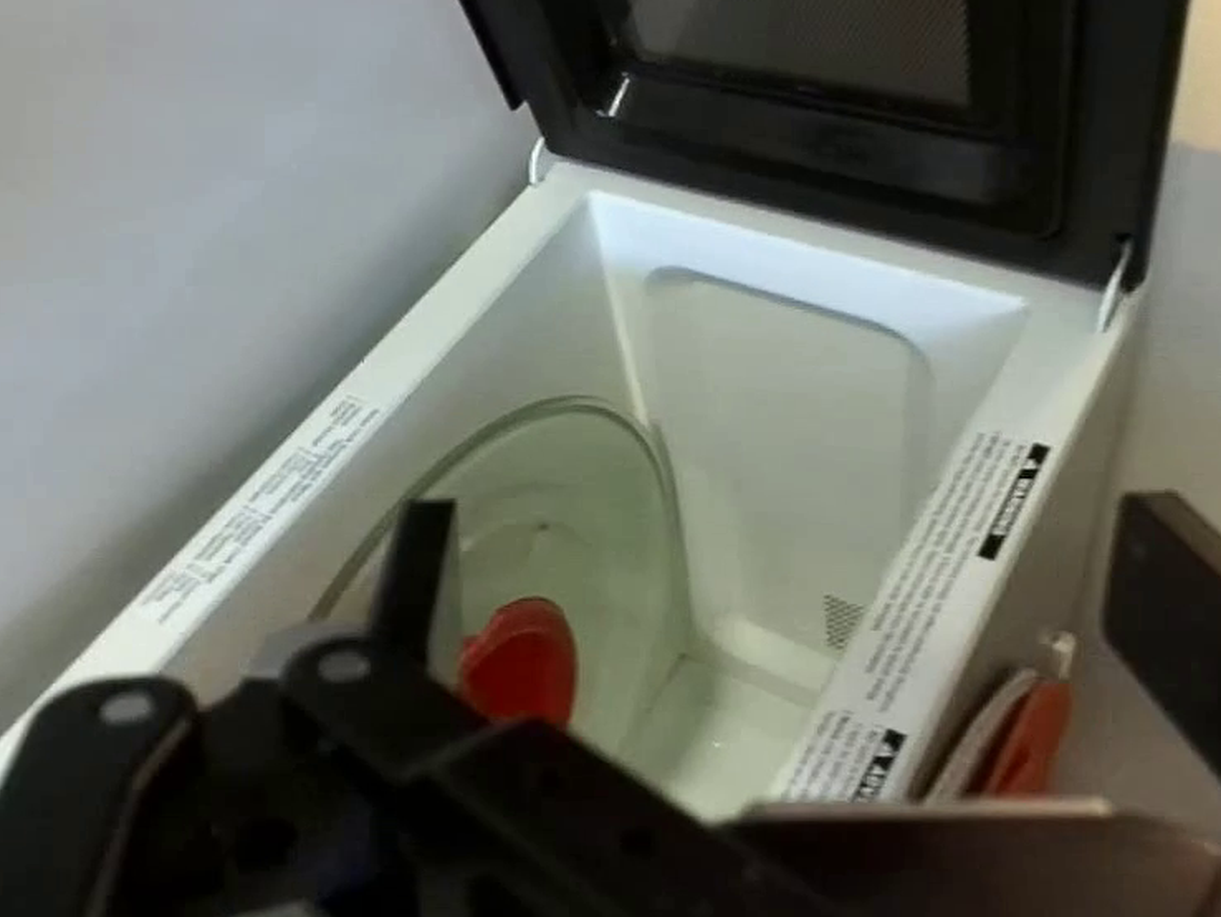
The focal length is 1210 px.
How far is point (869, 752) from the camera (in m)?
0.366
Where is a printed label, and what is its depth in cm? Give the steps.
Position in the image: (280, 489)
Opposite edges: (155, 620), (365, 400)
Apparent size = √((365 − 155)² + (620 − 400)²) = 304 px
True size ≈ 11.9 cm
Distance from the camera = focal length × true size ÷ apparent size = 1210 × 11.9 ÷ 304 = 47.4 cm
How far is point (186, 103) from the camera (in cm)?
43.3
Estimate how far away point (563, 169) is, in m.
0.597
